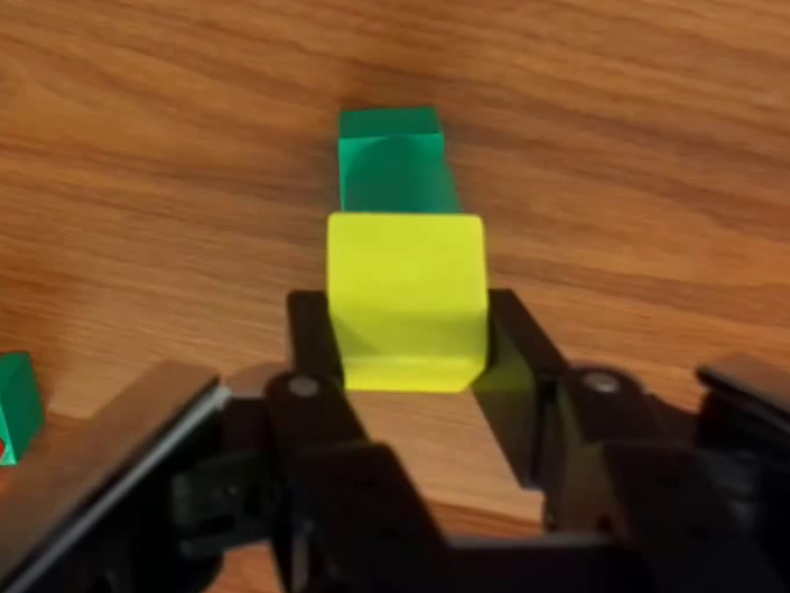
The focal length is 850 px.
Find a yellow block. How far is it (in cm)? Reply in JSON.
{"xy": [408, 298], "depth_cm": 16.1}
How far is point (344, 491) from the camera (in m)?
0.10
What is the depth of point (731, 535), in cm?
8.8
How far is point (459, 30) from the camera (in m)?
0.26
